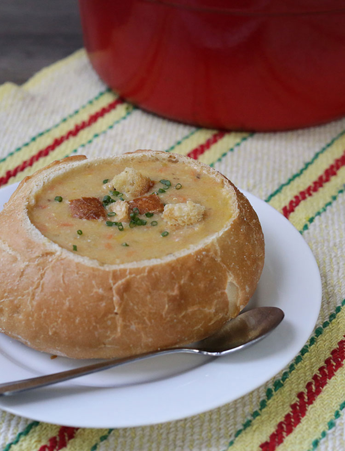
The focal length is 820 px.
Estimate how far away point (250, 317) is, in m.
0.415
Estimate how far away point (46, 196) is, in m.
0.435
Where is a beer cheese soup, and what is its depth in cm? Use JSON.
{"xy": [129, 209], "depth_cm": 42.4}
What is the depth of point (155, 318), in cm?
39.1
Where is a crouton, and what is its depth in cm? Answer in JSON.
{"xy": [183, 213], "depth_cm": 41.6}
